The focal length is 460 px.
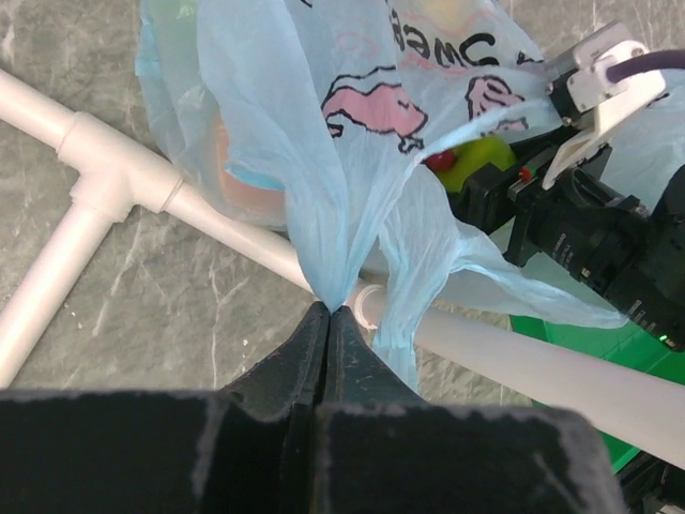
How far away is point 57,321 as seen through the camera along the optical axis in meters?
0.301

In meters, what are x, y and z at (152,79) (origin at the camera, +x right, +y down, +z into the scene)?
(-0.119, -0.111, 0.292)

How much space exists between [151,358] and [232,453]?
317 millimetres

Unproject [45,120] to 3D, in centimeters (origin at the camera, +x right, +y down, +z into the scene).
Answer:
(-17.0, -7.8, 26.7)

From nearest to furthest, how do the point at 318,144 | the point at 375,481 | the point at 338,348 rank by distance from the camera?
the point at 375,481 → the point at 338,348 → the point at 318,144

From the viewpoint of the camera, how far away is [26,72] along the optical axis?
284mm

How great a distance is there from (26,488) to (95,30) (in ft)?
1.117

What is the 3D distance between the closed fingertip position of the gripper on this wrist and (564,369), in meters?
0.100

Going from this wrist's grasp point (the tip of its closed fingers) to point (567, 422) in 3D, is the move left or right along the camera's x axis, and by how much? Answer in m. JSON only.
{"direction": "right", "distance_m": 0.019}

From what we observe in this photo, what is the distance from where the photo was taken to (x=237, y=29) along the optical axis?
16.8 centimetres

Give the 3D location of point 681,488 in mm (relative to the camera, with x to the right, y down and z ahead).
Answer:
(424, 290, 560)

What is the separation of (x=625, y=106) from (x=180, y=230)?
279mm

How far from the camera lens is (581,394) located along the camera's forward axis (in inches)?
6.71

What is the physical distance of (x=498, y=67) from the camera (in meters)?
0.204

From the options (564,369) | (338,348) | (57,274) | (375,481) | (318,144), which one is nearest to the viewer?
(375,481)

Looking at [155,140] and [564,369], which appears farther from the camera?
[155,140]

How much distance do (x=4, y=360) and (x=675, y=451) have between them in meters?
0.326

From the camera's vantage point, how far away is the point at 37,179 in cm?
29.1

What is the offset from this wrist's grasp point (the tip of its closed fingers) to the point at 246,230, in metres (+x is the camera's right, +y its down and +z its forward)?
(-0.063, -0.036, 0.170)

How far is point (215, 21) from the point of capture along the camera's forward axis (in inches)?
6.64

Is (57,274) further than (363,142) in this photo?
Yes

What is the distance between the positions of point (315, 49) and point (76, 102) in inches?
8.06

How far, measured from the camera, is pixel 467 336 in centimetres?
23.4

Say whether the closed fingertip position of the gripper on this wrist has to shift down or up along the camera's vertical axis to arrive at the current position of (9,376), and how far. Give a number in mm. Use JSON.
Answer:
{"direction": "down", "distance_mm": 52}

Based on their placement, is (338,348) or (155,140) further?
(155,140)

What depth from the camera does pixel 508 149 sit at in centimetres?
29.8

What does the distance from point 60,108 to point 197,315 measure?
15.6cm
